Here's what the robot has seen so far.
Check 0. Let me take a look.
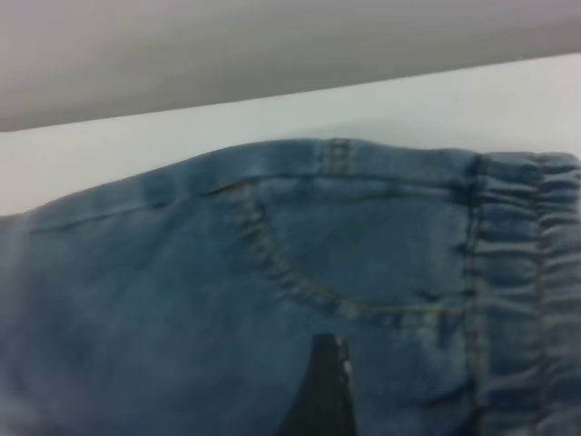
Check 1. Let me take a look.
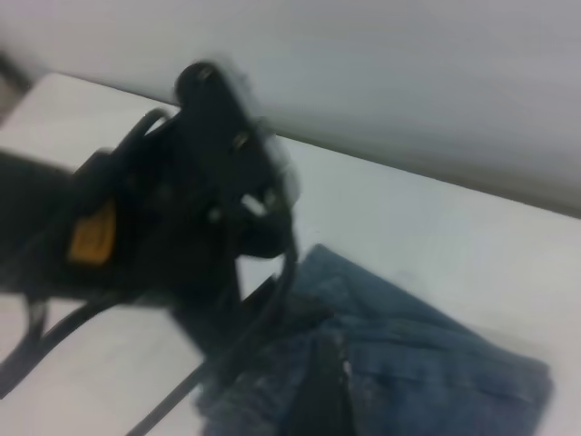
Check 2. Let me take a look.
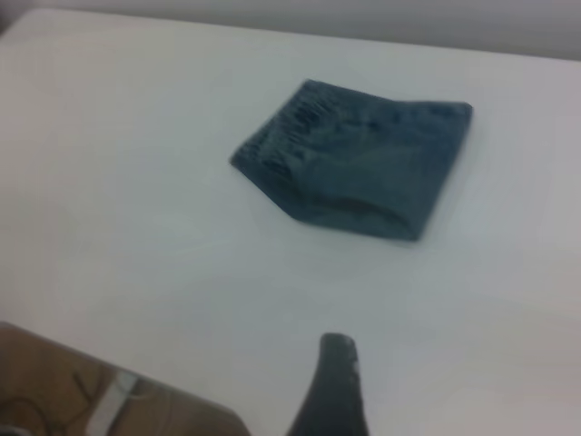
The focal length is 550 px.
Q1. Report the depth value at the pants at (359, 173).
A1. approx. 63.1 centimeters

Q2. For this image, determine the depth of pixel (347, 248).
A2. approx. 63.8 centimeters

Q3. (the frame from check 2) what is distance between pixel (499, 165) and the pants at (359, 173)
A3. approx. 17.4 centimeters

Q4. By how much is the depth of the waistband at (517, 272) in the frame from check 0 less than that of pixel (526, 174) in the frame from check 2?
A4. 37.7 centimeters

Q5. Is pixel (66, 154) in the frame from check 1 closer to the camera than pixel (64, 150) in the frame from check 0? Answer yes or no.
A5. no

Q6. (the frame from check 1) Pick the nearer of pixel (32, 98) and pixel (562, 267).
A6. pixel (562, 267)

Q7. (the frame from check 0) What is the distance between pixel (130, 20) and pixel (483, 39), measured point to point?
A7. approx. 23.6 centimeters

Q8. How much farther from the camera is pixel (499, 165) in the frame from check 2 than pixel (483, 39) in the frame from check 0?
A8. 29.8 centimeters

